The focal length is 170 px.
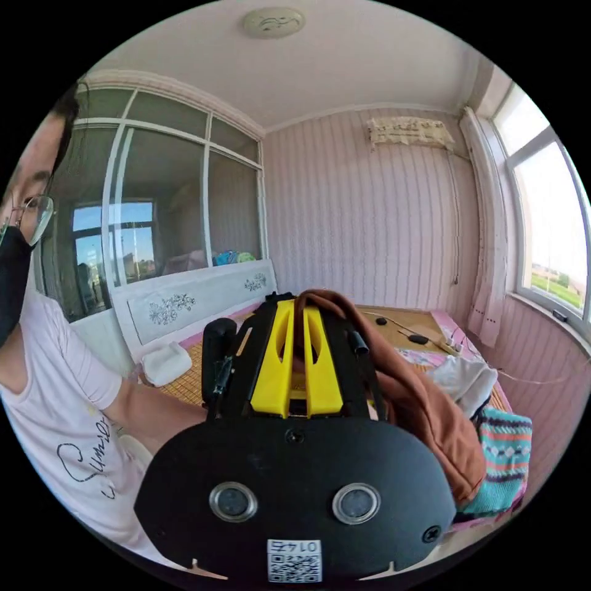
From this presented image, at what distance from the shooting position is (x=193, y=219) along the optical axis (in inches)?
58.34

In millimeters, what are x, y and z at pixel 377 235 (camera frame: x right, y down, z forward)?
(918, -738, 1728)

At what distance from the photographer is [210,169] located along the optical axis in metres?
1.462

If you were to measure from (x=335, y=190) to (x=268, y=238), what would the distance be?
43.93 inches

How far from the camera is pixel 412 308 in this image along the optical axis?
1741mm

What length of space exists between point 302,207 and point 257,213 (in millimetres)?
667

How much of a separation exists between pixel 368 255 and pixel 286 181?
1.448m

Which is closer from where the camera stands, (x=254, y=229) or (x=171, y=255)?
(x=171, y=255)

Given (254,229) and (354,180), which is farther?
(254,229)

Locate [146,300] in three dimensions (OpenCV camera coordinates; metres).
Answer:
(-1.128, -0.006, 1.019)

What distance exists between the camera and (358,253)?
1.882 m

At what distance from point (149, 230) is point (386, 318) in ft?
7.780

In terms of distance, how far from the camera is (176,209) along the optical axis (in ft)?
4.377

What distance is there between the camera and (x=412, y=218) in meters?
1.490

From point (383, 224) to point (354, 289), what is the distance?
83.4 centimetres

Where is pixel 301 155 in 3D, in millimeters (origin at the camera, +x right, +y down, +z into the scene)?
(83, -1908, 1790)

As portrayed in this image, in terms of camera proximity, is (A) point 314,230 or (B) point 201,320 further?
(A) point 314,230

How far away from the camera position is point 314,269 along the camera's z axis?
217.6 centimetres

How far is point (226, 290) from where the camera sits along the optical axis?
1712 mm

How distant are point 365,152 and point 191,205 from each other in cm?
203.1

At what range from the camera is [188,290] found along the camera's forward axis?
134.6 centimetres
